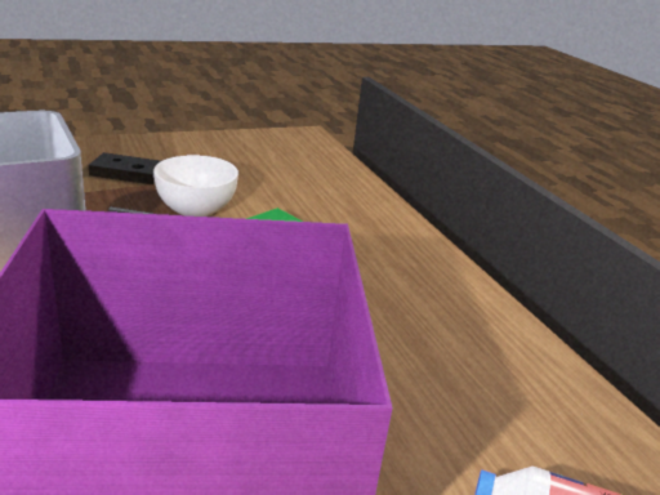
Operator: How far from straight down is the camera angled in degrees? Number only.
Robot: 61
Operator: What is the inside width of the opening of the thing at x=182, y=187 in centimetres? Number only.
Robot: 13
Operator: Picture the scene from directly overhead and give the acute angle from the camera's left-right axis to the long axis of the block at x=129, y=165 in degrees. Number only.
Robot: 7
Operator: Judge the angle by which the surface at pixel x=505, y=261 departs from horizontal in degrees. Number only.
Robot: 90
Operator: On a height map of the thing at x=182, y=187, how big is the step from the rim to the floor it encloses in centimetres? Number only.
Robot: 7
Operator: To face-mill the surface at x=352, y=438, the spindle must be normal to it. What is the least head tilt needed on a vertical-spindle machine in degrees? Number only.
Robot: 90
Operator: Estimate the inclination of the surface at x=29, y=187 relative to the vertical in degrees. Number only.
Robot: 0
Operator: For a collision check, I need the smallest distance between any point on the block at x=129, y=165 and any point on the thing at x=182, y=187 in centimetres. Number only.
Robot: 6
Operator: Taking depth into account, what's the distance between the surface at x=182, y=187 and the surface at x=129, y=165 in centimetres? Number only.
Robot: 23
